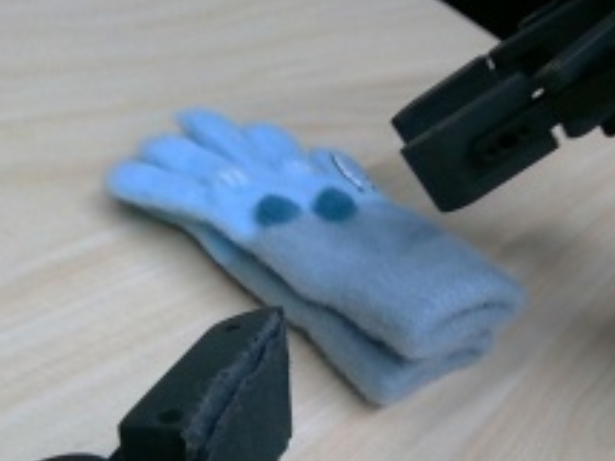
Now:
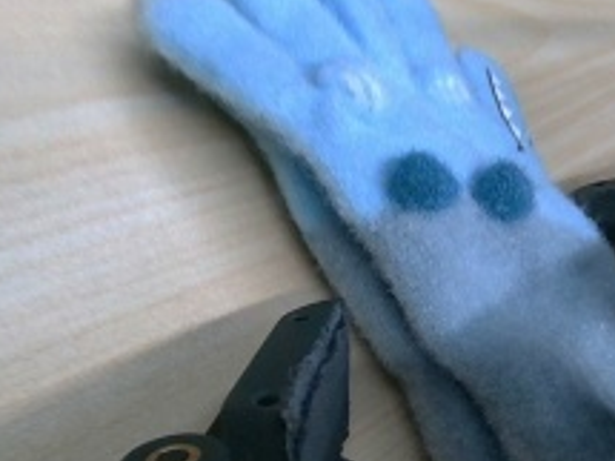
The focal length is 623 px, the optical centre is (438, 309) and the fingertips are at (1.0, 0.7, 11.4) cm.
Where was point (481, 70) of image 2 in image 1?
[327, 157]
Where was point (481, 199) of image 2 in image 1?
[318, 211]
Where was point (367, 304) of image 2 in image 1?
[273, 294]
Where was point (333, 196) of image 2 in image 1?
[226, 233]
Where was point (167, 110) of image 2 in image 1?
[136, 228]
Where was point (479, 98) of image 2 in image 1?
[323, 169]
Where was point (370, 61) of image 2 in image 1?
[237, 165]
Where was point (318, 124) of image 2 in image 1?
[210, 201]
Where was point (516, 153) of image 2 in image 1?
[351, 185]
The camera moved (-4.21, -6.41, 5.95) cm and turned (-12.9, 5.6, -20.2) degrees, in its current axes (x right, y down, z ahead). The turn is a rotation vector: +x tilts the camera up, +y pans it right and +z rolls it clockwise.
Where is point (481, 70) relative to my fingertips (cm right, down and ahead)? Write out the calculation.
In image 1: (327, 157)
Lens distortion: small
Corrected for the turn = (327, 157) rotated by (12.9, -5.6, 20.2) degrees = (344, -50)
Parallax in x = 344 - 481 = -137 px
Pixels from centre = 344 - 438 = -94 px
Depth = (focal length · move right - pixels from centre · move ahead) / parallax = (623 · (-4.21) - (-94) · 5.95) / (-137) = (-2622.83 - (-559.3)) / (-137) = -2063.53 / (-137) = 15.1 cm
Right of the camera = (x - centre x) · depth / focal length = (481 - 438) · 15.1 / 623 = 1.0 cm
Down from the camera = (y - centre y) · depth / focal length = (70 - 309) · 15.1 / 623 = -5.8 cm
Offset = (right, down, depth) - fingertips = (1.0, -5.8, 15.1) - (1.0, 0.7, 11.4) = (0.0, -6.5, 3.7) cm
If I closed now, would that point be between the fingertips? no
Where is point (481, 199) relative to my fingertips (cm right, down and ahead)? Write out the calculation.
In image 1: (318, 211)
Lens distortion: small
Corrected for the turn = (318, 211) rotated by (12.9, -5.6, 20.2) degrees = (315, 7)
Parallax in y = 7 - 199 = -192 px
Pixels from centre = 7 - 309 = -302 px
Depth = (focal length · move down - pixels from centre · move ahead) / parallax = (623 · (-6.41) - (-302) · 5.95) / (-192) = (-3993.43 - (-1796.9)) / (-192) = -2196.53 / (-192) = 11.4 cm
Right of the camera = (x - centre x) · depth / focal length = (481 - 438) · 11.4 / 623 = 0.8 cm
Down from the camera = (y - centre y) · depth / focal length = (199 - 309) · 11.4 / 623 = -2.0 cm
Offset = (right, down, depth) - fingertips = (0.8, -2.0, 11.4) - (1.0, 0.7, 11.4) = (-0.2, -2.7, 0.0) cm
If I closed now, would that point be between the fingertips? no
